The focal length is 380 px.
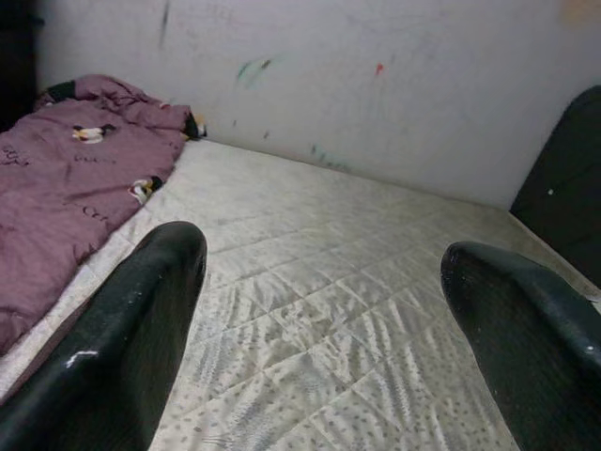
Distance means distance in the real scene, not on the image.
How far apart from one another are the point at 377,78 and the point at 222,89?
1.733 feet

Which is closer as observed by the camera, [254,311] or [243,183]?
[254,311]

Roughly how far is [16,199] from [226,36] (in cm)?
81.2

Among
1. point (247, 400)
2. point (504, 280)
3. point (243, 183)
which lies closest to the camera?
point (504, 280)

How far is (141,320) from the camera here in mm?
64

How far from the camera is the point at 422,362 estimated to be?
65.4 cm

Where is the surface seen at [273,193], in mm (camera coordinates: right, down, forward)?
(-85, -90, 1099)

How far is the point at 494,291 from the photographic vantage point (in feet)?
0.263

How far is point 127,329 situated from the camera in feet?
0.202

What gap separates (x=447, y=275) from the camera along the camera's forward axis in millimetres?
103

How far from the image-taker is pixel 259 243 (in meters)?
0.851

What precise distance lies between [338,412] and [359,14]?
1156 millimetres

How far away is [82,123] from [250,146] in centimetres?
53.4

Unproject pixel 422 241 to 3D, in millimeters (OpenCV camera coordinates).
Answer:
(337, 47, 1079)

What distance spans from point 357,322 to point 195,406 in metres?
0.327

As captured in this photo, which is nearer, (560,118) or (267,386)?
(267,386)

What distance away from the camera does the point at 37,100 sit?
1.191m

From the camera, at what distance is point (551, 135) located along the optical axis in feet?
4.511

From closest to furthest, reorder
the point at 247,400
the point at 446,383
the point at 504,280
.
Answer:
the point at 504,280 → the point at 247,400 → the point at 446,383

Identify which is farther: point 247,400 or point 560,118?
point 560,118

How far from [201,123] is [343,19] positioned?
58.3 centimetres

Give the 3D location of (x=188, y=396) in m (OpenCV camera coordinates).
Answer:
(-0.147, 0.221, 0.488)

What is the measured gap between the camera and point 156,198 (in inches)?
35.60
